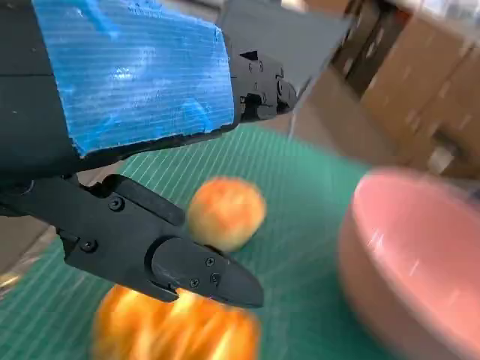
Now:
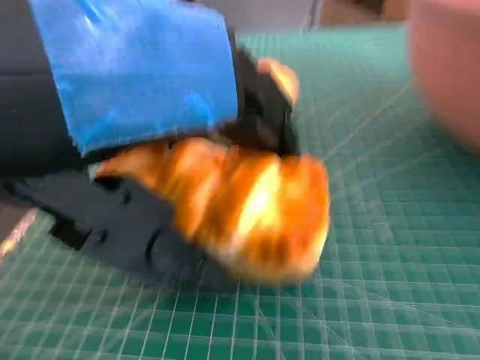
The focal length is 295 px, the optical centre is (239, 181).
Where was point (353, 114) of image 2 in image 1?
[295, 243]
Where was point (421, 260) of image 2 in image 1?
out of view
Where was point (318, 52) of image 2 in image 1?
[290, 167]
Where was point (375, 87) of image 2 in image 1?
[317, 221]
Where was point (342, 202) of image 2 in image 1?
[263, 321]
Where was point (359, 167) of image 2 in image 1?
[283, 294]
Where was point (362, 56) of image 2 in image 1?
[319, 185]
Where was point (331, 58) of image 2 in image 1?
[298, 178]
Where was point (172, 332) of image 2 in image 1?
out of view
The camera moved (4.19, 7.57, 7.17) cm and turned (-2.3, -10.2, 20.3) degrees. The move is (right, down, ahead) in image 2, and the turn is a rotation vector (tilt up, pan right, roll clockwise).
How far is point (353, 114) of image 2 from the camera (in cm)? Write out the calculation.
Same point in image 1: (295, 243)
Lens distortion: small
Without the rotation = (295, 243) rotated by (2.3, 10.2, -20.3) degrees = (368, 200)
Parallax in y = 200 - 114 = 86 px
Pixels from centre = 200 - 181 = 19 px
Depth = (focal length * move down - pixels from centre * move ahead) / parallax = (295 * 7.57 - 19 * 7.17) / 86 = (2233.15 - 136.23) / 86 = 2096.92 / 86 = 24.4 cm
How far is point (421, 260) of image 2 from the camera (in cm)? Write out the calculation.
Same point in image 1: out of view, so can't triangulate
Depth: about 14.3 cm
